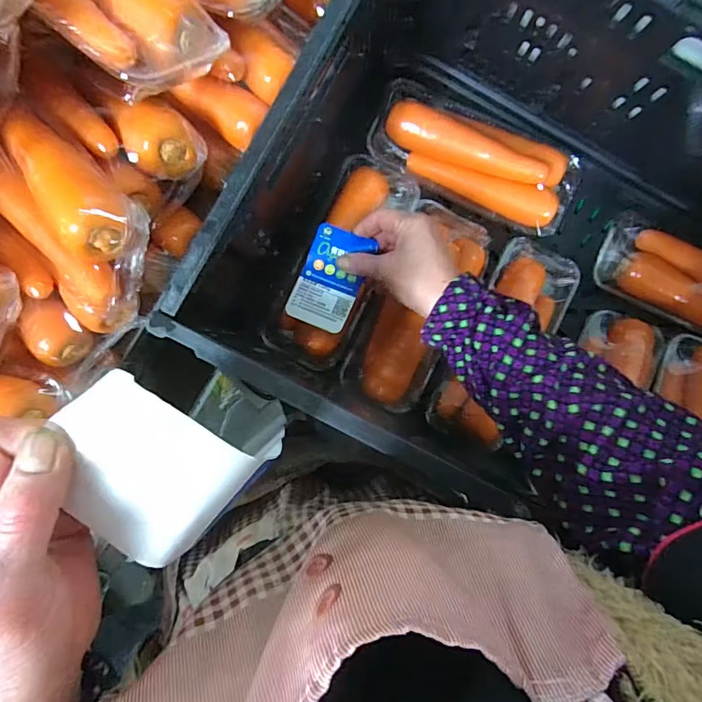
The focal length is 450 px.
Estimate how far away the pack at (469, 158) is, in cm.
50.5
